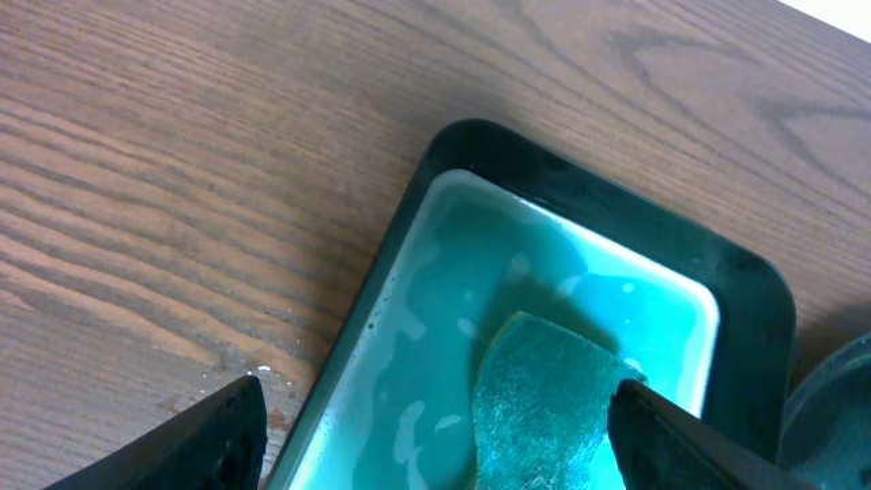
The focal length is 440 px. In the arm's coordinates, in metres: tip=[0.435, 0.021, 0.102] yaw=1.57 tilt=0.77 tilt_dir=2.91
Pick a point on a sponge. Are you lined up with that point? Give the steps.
Sponge: at (551, 376)
Going straight down, the gripper lands at: (383, 389)
Gap right in the picture ~ 0.064 m
Gap up in the picture ~ 0.006 m
Picture right, in the arm's axes = (cos(yaw), sin(yaw)) = (cos(1.57), sin(1.57)) = (0.001, 1.000)
Picture up, in the arm's axes = (-sin(yaw), cos(yaw)) = (-1.000, 0.001)
Move = gap right * picture right + gap up * picture up = 0.064 * (0.001, 1.000) + 0.006 * (-1.000, 0.001) = (-0.006, 0.064) m
New position = tip + move = (0.435, 0.021) + (-0.006, 0.064) = (0.429, 0.085) m
Distance to move = sqrt((-0.006)**2 + 0.064**2) = 0.064 m
Lined up (within 0.02 m)? 0.064 >= 0.02, so no
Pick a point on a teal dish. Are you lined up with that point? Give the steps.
Teal dish: at (521, 236)
Going straight down, the gripper lands at: (383, 389)
Gap right in the picture ~ 0.066 m
Gap up in the picture ~ 0.074 m
Picture right, in the arm's axes = (cos(yaw), sin(yaw)) = (cos(1.57), sin(1.57)) = (0.001, 1.000)
Picture up, in the arm's axes = (-sin(yaw), cos(yaw)) = (-1.000, 0.001)
Move = gap right * picture right + gap up * picture up = 0.066 * (0.001, 1.000) + 0.074 * (-1.000, 0.001) = (-0.074, 0.066) m
New position = tip + move = (0.435, 0.021) + (-0.074, 0.066) = (0.361, 0.087) m
Distance to move = sqrt((-0.074)**2 + 0.066**2) = 0.099 m
Lined up (within 0.02 m)? 0.099 >= 0.02, so no
